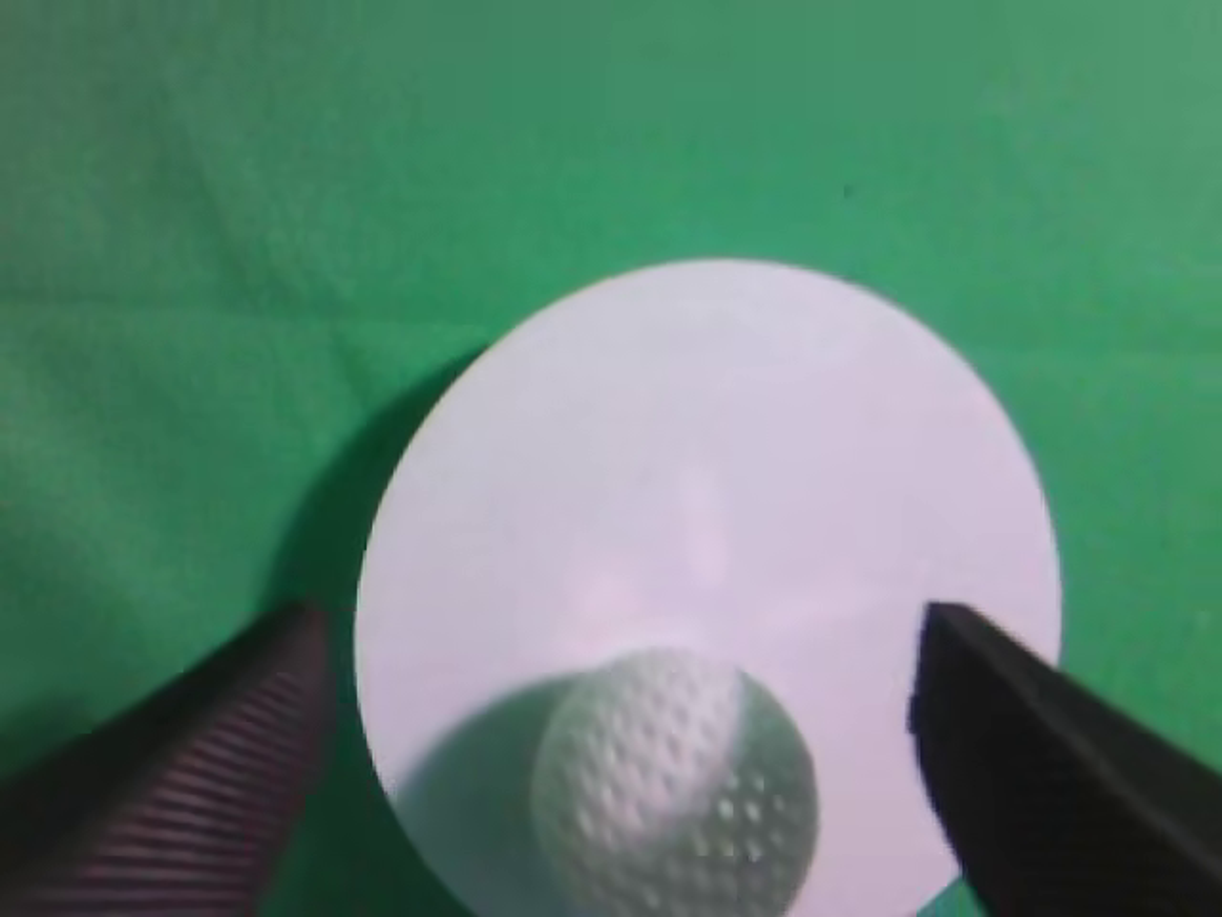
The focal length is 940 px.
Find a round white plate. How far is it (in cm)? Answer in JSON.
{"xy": [726, 480], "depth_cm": 16.8}
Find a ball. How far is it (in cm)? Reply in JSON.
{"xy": [674, 788], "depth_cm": 12.4}
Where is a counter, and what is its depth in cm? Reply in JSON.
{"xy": [172, 287], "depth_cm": 17.7}
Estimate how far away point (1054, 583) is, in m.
0.170
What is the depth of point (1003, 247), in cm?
17.5
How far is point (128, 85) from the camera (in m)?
0.178
